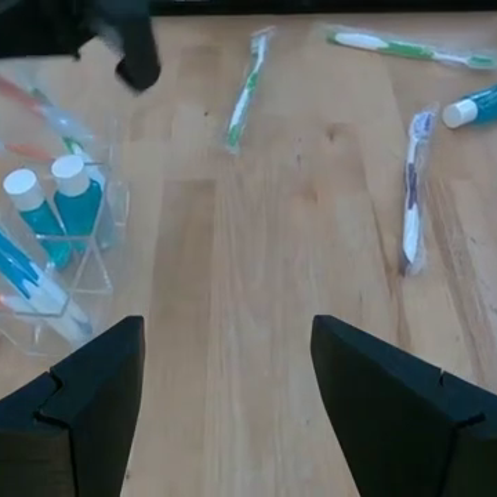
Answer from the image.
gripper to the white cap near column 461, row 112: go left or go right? right
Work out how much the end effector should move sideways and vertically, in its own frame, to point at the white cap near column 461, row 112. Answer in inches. 10.0 inches to the right, 1.5 inches up
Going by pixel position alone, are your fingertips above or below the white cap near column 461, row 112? below
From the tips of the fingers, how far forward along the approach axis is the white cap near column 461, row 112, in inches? 13.7 inches
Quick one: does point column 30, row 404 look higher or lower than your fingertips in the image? lower
